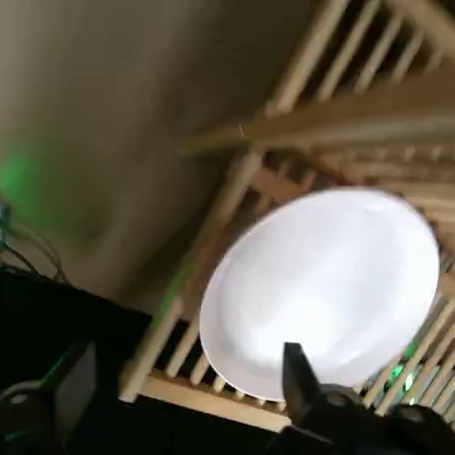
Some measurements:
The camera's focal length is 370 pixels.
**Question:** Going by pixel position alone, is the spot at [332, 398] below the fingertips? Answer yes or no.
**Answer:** Yes

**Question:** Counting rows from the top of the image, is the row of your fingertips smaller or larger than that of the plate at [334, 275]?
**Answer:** Larger

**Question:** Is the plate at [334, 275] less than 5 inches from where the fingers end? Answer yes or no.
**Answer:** No

